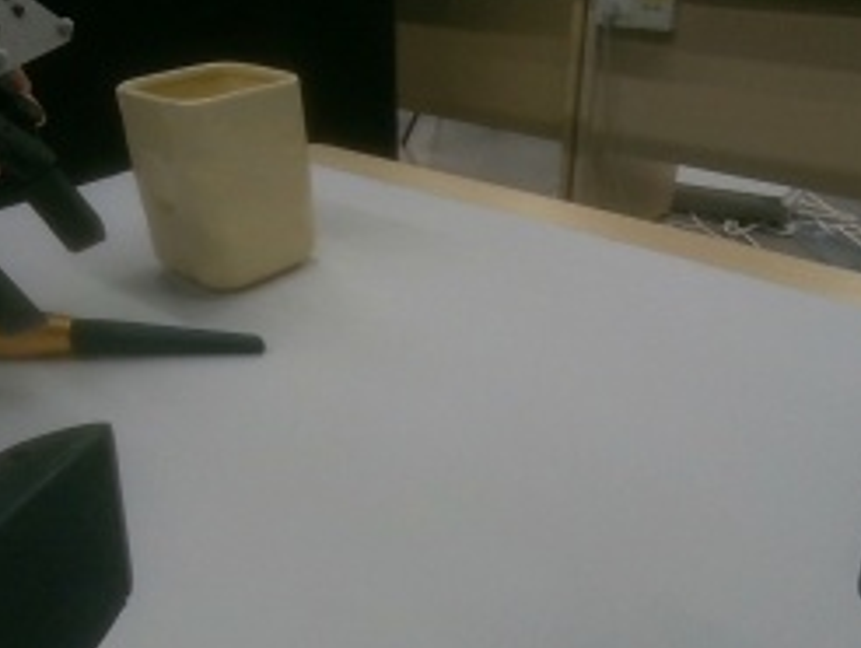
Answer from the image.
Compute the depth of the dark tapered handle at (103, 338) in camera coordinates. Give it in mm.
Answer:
375
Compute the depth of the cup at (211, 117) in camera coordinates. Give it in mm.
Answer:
381
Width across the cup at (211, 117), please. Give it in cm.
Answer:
9.3
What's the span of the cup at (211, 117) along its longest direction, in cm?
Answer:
13.4
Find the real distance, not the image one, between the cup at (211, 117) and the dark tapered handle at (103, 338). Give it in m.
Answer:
0.123
